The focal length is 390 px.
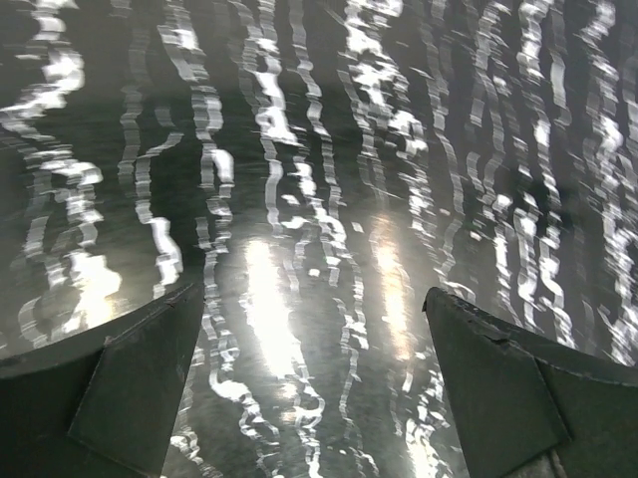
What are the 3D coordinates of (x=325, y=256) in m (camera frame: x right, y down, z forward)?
(0.005, 0.013, 0.355)

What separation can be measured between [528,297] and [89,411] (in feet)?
1.555

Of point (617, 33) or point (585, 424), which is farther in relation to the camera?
point (617, 33)

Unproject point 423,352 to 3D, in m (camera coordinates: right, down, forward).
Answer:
(0.106, 0.113, 0.399)

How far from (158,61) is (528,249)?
0.425 meters

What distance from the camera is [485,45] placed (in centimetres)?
41.7

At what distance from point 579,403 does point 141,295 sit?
29.6 centimetres

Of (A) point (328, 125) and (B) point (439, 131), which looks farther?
(B) point (439, 131)

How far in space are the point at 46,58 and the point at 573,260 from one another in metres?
0.571

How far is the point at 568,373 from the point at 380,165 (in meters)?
0.320

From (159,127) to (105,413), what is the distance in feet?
0.851

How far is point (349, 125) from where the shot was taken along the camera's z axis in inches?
14.15

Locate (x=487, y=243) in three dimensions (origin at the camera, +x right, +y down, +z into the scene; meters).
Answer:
(0.184, 0.001, 0.426)

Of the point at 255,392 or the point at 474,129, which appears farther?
the point at 474,129

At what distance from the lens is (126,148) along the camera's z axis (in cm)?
29.1

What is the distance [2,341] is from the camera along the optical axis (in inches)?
10.47

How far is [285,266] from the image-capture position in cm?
34.1

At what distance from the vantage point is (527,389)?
8.0 centimetres

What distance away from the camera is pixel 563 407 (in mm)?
70

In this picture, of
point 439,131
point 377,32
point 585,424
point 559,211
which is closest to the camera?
point 585,424

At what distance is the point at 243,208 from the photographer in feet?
1.067

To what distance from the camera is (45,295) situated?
274 millimetres

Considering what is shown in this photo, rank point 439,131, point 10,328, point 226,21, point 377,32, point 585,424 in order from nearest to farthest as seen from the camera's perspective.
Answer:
point 585,424 < point 10,328 < point 226,21 < point 377,32 < point 439,131
